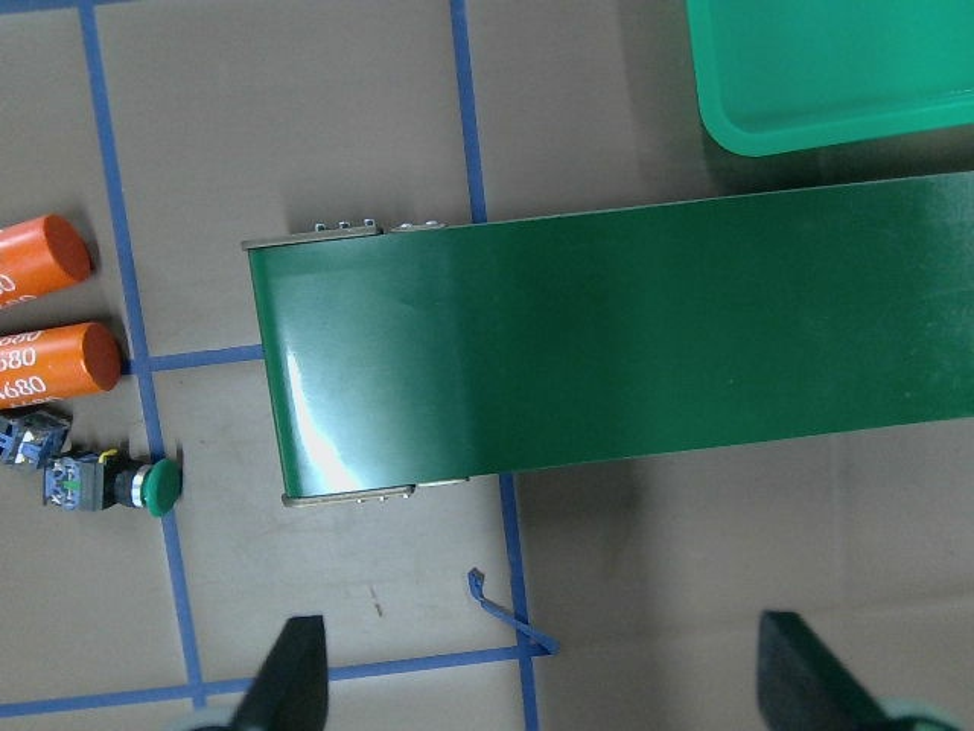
Operator: Could you tell me the side and height adjustment to line the gripper up with the orange cylinder at 69,361, in cm? No need to be exact. Answer in JSON. Use signs: + is right and down.
Robot: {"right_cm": -27, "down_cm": -3}
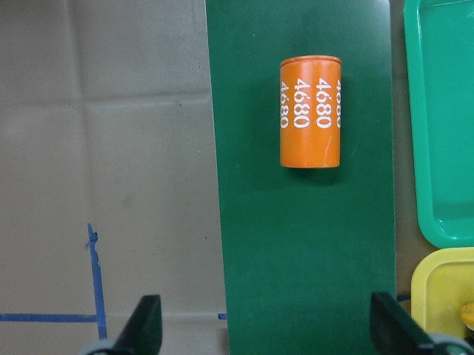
Operator: Could you tell me the side and height adjustment to line the gripper up with the orange cylinder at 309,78, in cm? No need to be exact. Answer in JSON. Use signs: + is right and down.
Robot: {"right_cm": 4, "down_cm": -12}
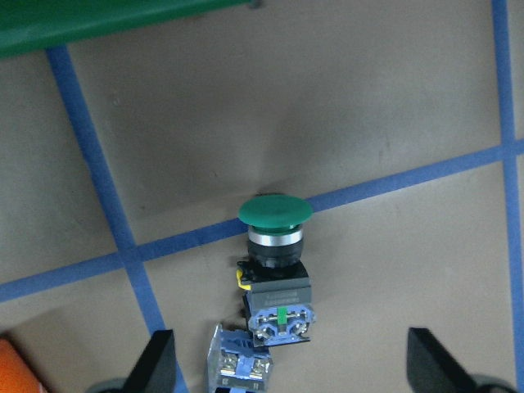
Operator: Could you tell me the side and height adjustment to line the gripper up with the green-capped button at 279,213, in cm? No need to be exact. Answer in JSON. Count right and down as positive.
Robot: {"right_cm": 0, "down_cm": -5}
